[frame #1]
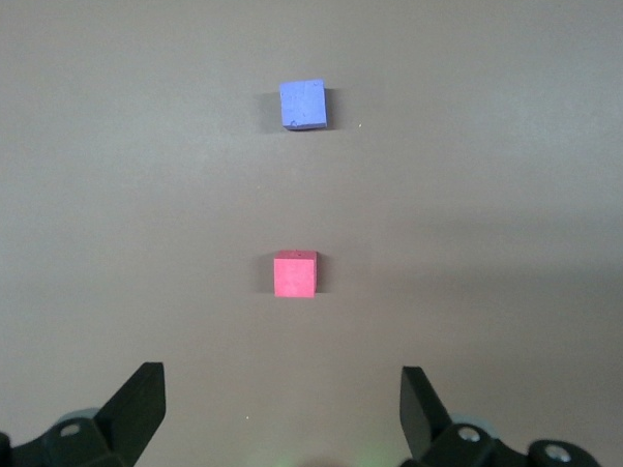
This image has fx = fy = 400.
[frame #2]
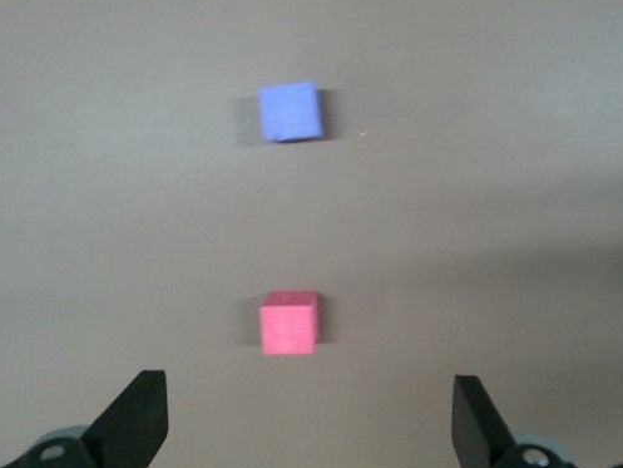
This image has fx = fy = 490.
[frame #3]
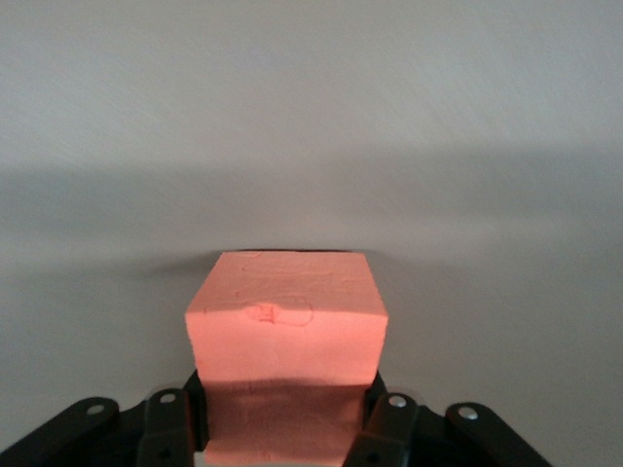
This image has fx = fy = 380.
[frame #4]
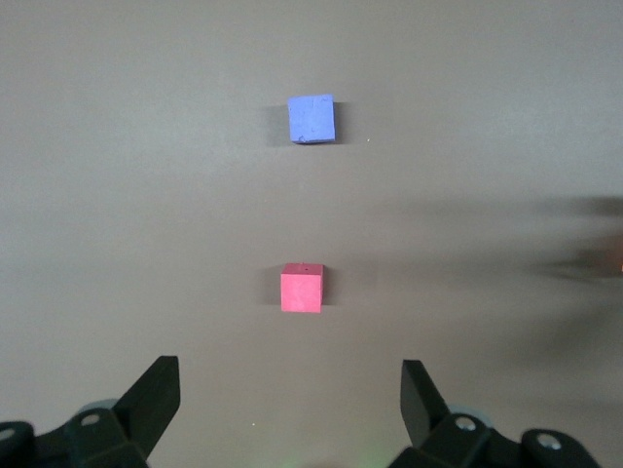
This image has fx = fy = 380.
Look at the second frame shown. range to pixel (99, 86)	60.5 cm
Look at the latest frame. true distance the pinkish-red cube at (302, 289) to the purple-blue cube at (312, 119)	24.2 cm
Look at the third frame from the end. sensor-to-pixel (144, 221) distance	62.9 cm
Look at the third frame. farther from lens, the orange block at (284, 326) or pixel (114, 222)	Pixel (114, 222)
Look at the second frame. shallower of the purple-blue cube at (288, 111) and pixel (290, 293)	The purple-blue cube at (288, 111)
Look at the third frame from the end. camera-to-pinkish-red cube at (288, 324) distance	57.4 cm
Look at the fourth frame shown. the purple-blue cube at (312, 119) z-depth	50.9 cm
